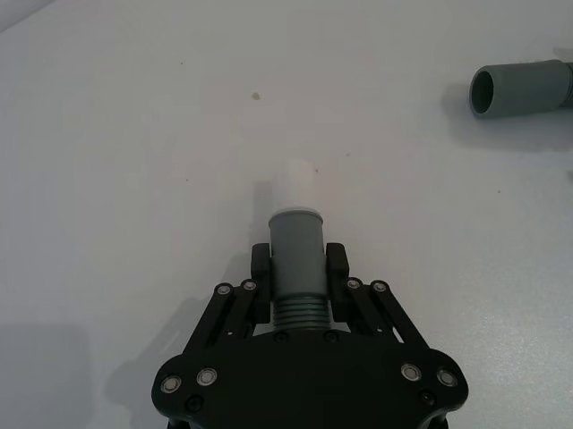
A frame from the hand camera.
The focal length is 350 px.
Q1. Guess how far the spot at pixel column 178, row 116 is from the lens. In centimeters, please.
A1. 23.0cm.

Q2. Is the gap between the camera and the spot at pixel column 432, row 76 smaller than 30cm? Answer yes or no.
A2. Yes.

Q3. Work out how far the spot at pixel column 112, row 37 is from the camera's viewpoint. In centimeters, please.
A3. 26.5cm.

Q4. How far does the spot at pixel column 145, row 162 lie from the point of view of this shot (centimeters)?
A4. 21.4cm.

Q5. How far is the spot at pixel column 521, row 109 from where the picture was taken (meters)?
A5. 0.201m.

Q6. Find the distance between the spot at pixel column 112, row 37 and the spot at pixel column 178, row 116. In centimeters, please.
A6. 10.0cm.

